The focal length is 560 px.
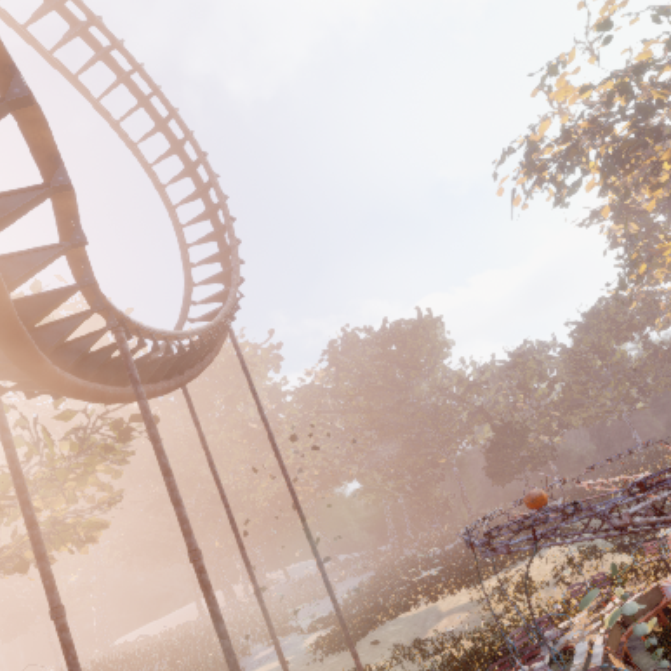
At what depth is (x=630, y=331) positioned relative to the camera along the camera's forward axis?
187ft

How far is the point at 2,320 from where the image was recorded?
22.0 feet

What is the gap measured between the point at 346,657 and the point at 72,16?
24.1m

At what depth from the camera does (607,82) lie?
3071 cm

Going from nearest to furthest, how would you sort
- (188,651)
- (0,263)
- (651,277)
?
1. (0,263)
2. (188,651)
3. (651,277)

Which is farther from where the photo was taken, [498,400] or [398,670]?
[498,400]

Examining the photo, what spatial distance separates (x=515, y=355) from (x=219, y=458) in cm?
4062

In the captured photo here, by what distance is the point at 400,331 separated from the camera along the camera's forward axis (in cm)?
6764

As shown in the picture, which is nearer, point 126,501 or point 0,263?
point 0,263

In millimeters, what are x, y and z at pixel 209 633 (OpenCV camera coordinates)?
(-10724, 25911, 46537)

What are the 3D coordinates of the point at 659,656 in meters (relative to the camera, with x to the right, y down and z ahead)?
(6.04, 5.97, 8.93)

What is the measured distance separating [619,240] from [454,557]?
44983 millimetres

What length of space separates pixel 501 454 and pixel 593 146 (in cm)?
2920

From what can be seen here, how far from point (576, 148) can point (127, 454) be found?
2936cm

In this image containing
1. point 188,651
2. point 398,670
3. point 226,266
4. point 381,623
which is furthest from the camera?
point 188,651

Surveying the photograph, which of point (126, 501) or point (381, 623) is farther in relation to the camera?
point (126, 501)

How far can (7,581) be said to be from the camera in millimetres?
55013

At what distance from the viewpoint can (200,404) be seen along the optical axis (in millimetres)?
66825

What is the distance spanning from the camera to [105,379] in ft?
35.4

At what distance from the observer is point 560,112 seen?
32.3 meters

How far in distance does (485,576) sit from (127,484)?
44477mm

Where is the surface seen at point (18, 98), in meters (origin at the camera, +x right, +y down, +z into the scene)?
(-2.58, -1.90, 5.38)

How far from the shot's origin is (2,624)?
5315 centimetres
